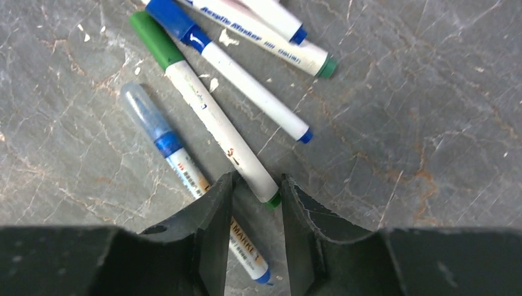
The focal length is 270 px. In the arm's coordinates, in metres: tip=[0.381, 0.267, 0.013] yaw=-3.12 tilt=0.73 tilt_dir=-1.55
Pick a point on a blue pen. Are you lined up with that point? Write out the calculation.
Blue pen: pixel (191, 37)
Spot straight below the gripper: (256, 178)
Gap right in the image ≈ -0.032 m
Gap up in the image ≈ 0.074 m
Image right, in the arm's axes = (cos(yaw), sin(yaw)) = (cos(-3.12), sin(-3.12)) = (-1.000, -0.022)
Image up, in the arm's axes = (-sin(yaw), cos(yaw)) = (0.022, -1.000)
Move = gap right × image right + gap up × image up = -0.032 × (-1.000, -0.022) + 0.074 × (0.022, -1.000) = (0.034, -0.073) m
Target = tip + move = (0.381, 0.267) + (0.034, -0.073) = (0.415, 0.194) m
Distance to move = √(0.034² + (-0.073)²) = 0.081 m
Lined up (within 0.02 m)? 0.081 ≥ 0.02, so no
